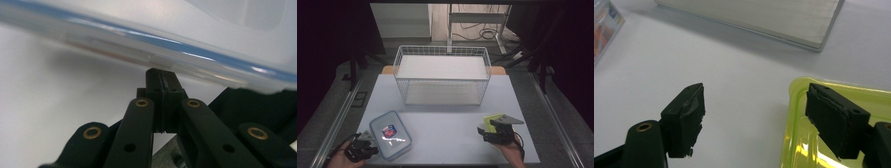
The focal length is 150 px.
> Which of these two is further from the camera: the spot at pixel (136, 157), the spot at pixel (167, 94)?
The spot at pixel (167, 94)
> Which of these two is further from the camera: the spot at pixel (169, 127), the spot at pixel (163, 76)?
The spot at pixel (163, 76)
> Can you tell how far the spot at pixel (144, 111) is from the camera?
74 millimetres
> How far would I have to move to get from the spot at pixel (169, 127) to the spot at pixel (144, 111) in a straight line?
25 millimetres
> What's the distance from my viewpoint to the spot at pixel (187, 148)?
75 millimetres
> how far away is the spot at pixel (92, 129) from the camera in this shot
65 millimetres
